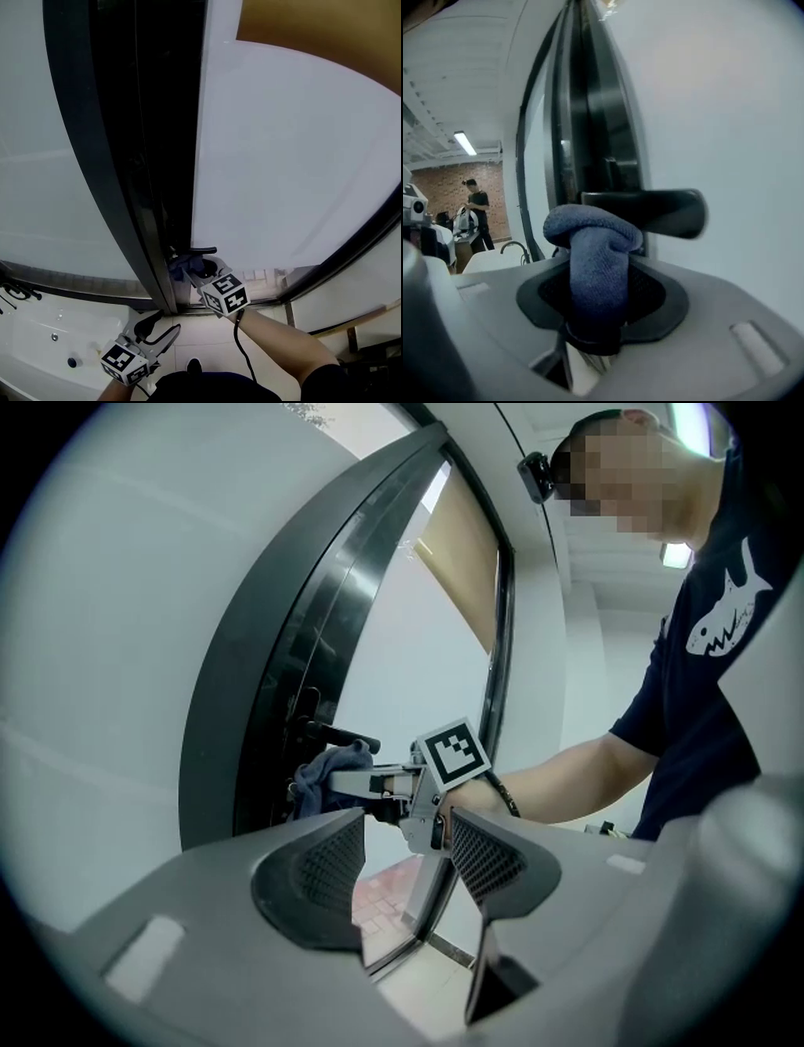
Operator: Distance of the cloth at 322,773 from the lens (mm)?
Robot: 212 millimetres
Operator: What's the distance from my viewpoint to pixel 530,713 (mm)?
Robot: 790 millimetres
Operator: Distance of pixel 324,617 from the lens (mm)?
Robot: 224 millimetres
